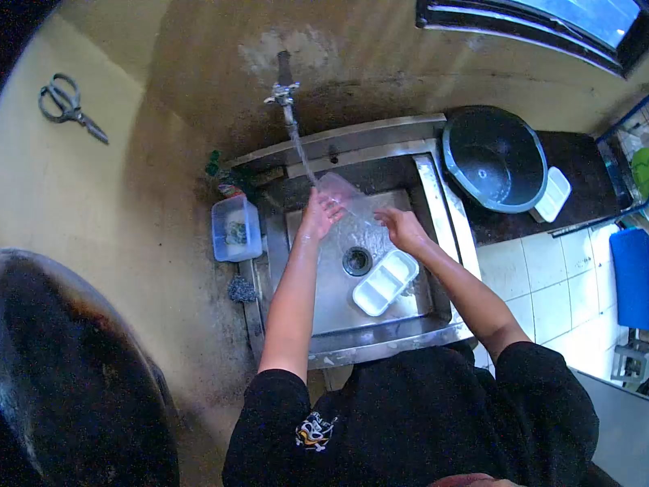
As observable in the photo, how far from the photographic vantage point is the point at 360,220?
89.9cm

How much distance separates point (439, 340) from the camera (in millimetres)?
569

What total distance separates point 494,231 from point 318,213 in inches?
23.74

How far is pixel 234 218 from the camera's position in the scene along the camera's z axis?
2.316 feet

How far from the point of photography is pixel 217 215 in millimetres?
658

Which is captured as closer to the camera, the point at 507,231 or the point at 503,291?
the point at 507,231

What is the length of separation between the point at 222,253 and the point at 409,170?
0.64 meters

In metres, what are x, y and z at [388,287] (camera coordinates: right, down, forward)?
(0.219, 0.150, 0.826)

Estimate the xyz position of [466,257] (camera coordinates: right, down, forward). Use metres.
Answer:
(0.384, 0.035, 0.596)

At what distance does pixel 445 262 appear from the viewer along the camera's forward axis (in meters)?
0.44

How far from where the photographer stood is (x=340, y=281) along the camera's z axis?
0.88m

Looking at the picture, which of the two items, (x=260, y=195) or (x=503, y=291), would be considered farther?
(x=503, y=291)

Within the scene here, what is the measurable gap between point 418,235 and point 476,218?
1.261 ft

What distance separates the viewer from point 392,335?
2.790 feet

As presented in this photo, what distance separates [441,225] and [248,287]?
56.5cm

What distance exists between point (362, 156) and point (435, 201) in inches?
10.07

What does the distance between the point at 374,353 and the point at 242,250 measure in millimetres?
456

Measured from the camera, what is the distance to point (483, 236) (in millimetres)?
705

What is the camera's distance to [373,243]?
87.2 cm

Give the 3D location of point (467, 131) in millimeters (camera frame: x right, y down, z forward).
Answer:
(446, -366, 643)
